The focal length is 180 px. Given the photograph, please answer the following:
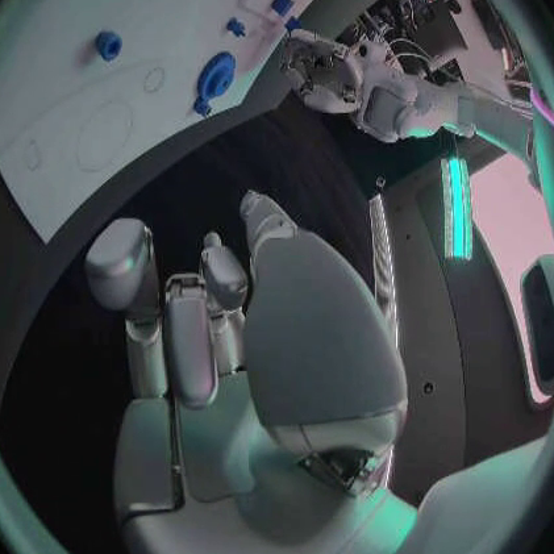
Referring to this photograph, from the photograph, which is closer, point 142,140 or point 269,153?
point 142,140

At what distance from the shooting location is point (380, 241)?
6.295 ft

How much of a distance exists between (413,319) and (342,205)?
1092 mm

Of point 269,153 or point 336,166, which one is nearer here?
point 269,153

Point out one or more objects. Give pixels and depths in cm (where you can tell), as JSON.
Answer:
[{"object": "board", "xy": [61, 30]}, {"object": "blue disc", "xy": [216, 78], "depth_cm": 15.8}]

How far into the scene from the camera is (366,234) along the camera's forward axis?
6.465 ft

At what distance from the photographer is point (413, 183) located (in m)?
1.911

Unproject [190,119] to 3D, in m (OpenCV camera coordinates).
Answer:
(-0.128, -0.190, 0.204)

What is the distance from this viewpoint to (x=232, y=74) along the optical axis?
0.558 feet

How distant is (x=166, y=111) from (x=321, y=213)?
4.361ft

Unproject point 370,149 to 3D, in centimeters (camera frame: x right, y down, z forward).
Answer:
(136.3, -143.7, 208.9)

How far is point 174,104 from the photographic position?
0.150m

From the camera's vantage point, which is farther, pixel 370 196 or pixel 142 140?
pixel 370 196

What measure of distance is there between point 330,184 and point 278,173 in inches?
29.11

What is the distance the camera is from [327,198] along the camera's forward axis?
148.2cm

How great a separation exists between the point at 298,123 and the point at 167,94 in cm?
178.5

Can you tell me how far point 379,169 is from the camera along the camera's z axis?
214.3 centimetres

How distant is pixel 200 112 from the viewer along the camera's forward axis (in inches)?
7.56
